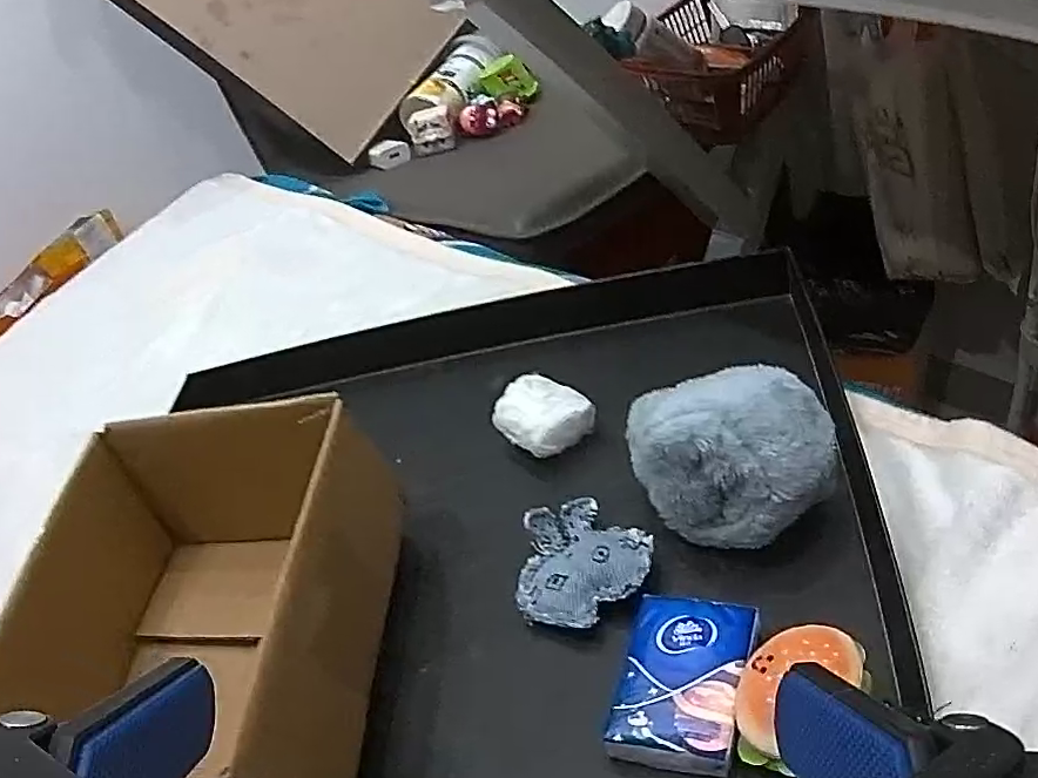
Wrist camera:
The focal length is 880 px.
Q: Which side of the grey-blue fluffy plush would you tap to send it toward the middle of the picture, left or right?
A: Right.
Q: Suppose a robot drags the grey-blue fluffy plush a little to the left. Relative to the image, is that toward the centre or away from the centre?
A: Toward the centre.
